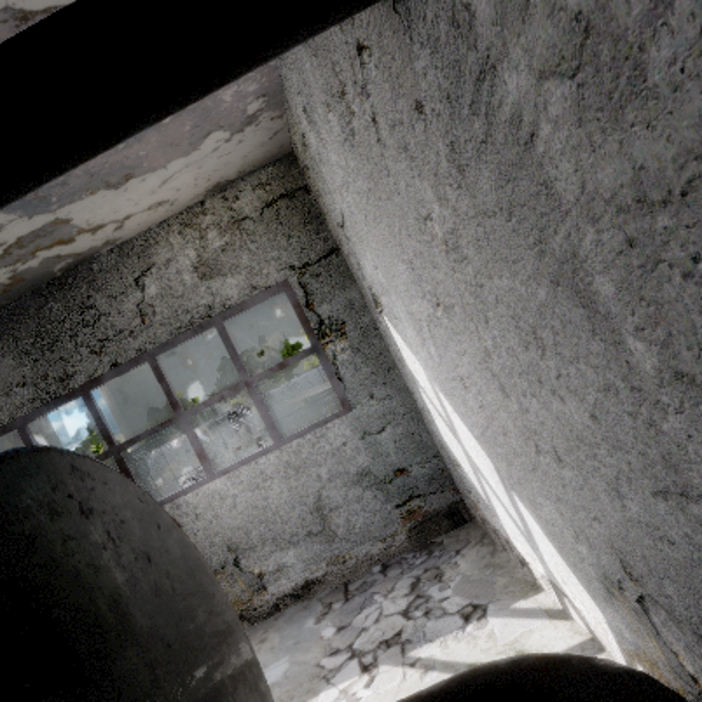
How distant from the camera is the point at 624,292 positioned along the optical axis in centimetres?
223

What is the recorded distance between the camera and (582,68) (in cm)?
192

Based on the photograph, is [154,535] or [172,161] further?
[172,161]

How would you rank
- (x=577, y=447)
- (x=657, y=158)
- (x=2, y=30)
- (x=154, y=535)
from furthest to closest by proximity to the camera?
(x=2, y=30) → (x=154, y=535) → (x=577, y=447) → (x=657, y=158)

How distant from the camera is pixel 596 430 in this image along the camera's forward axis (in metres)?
3.03

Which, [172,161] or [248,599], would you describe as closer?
[172,161]

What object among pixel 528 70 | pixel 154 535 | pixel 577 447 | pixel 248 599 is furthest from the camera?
pixel 248 599

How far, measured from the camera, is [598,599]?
4.44 meters

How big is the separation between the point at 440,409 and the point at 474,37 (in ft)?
17.7

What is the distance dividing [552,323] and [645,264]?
930 millimetres

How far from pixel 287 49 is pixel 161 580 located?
3.19 metres

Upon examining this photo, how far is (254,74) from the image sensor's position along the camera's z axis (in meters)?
6.98

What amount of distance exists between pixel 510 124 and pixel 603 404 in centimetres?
135

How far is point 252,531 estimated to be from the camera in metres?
9.30

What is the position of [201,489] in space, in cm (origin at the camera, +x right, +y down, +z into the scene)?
(-261, 243, 929)

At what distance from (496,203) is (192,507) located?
7.99 meters

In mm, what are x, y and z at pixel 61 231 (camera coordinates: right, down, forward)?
(-4187, -1691, 7991)

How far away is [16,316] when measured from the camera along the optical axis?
9.29m

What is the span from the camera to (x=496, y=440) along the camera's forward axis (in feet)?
17.2

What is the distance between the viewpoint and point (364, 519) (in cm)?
940

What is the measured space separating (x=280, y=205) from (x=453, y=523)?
6.11 meters

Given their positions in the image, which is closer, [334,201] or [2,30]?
[2,30]

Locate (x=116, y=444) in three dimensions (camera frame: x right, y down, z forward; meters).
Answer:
(-4.12, 1.64, 9.31)
